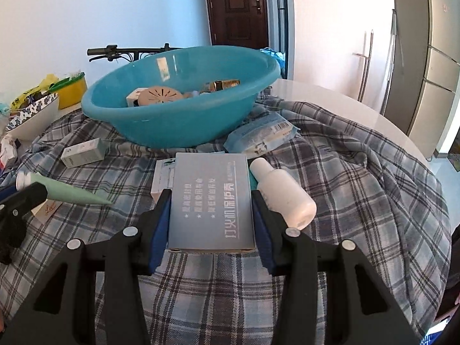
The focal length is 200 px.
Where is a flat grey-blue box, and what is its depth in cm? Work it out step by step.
Position in the image: (211, 202)
Edge pixels: (171, 202), (251, 202)
Apparent span = 251 - 171 = 80 px
True span ≈ 4.6 cm
Depth = focal length × true span / apparent span = 200 × 4.6 / 80 = 11.5 cm
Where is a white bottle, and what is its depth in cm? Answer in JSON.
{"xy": [283, 198], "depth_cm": 15.7}
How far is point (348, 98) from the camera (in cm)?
39.0
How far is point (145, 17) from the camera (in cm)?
147.4
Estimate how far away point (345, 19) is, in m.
0.990
